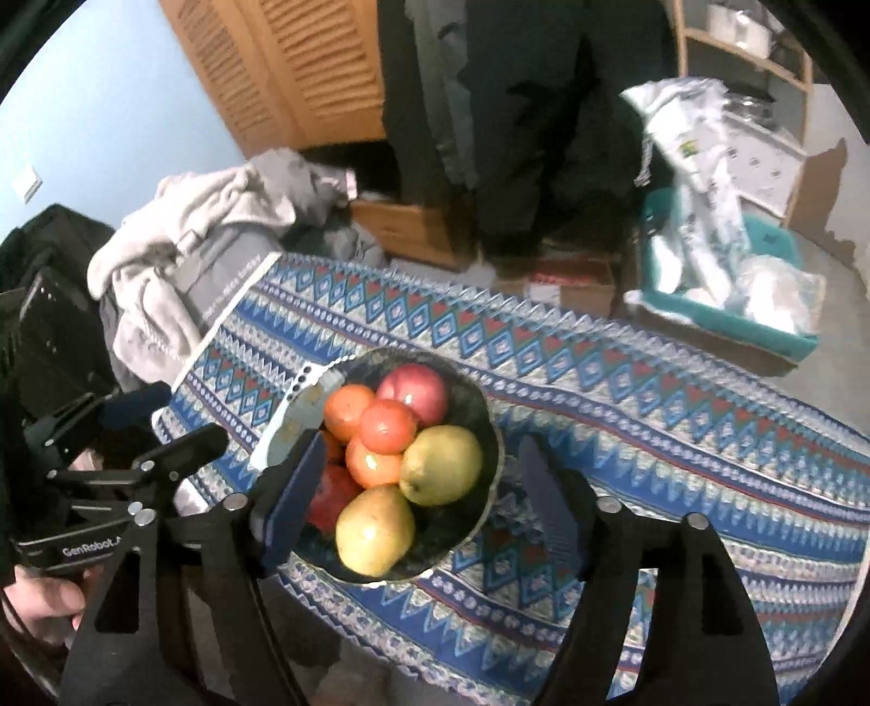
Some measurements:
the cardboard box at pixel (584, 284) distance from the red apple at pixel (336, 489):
61.9 centimeters
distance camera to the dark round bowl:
25.3 centimeters
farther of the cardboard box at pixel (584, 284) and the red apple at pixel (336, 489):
The cardboard box
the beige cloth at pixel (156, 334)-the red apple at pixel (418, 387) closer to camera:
The red apple
